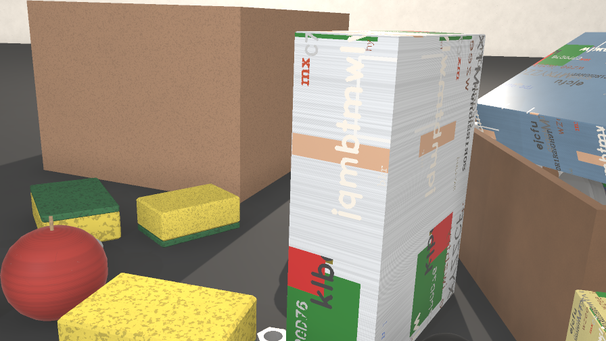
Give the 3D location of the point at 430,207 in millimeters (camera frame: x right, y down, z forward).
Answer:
(82, 24, 348)

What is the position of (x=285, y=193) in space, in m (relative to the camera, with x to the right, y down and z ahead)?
(-0.022, 0.028, 0.673)

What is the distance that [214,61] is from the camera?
59.7cm

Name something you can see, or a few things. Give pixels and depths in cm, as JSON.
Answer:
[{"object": "sponge", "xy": [77, 207], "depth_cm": 50.4}, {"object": "box", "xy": [377, 179], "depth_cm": 28.2}]

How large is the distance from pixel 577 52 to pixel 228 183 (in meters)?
0.401

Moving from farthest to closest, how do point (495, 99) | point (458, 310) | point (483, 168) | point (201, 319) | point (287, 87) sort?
point (287, 87), point (495, 99), point (483, 168), point (458, 310), point (201, 319)

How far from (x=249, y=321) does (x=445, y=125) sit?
17.5 cm

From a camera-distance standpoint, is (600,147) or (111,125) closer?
(600,147)

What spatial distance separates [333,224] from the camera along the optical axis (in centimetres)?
30.4

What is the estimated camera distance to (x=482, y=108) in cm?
54.0

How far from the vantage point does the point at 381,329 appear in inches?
12.28

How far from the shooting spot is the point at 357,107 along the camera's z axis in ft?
0.919

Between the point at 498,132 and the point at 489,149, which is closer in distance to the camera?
the point at 489,149

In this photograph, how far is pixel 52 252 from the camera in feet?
1.170

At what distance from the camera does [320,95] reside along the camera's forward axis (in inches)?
11.45

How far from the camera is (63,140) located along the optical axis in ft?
2.321

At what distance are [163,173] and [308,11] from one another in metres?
0.300

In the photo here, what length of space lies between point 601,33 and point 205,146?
450mm
